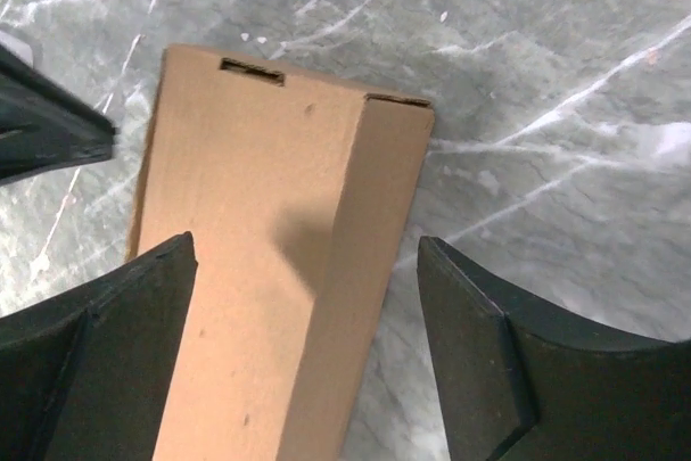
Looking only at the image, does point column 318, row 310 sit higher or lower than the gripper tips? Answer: Lower.
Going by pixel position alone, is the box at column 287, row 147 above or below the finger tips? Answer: Above.
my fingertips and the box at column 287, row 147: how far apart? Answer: About 3.3cm.
